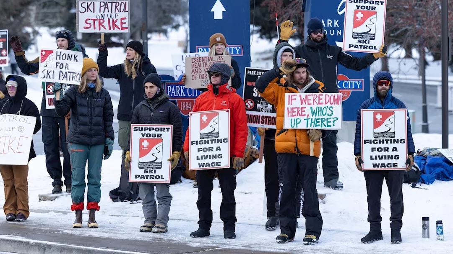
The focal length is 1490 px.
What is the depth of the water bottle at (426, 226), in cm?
1626.6
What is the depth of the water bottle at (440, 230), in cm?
1593.7
